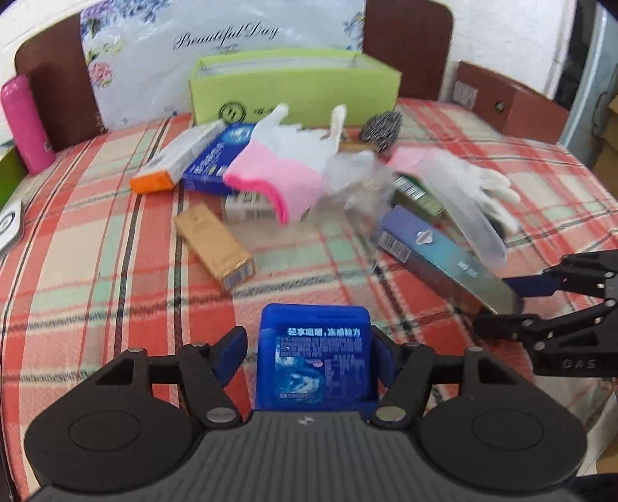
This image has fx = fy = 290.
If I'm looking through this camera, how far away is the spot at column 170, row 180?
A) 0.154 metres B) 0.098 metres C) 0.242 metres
C
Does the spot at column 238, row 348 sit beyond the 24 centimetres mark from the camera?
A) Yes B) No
B
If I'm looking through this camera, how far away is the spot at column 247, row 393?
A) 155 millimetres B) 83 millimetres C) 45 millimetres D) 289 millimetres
A
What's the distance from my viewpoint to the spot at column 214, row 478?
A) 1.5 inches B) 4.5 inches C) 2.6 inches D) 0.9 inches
A
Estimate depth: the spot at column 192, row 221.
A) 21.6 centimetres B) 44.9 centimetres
A
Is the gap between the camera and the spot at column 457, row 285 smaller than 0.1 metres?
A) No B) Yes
A
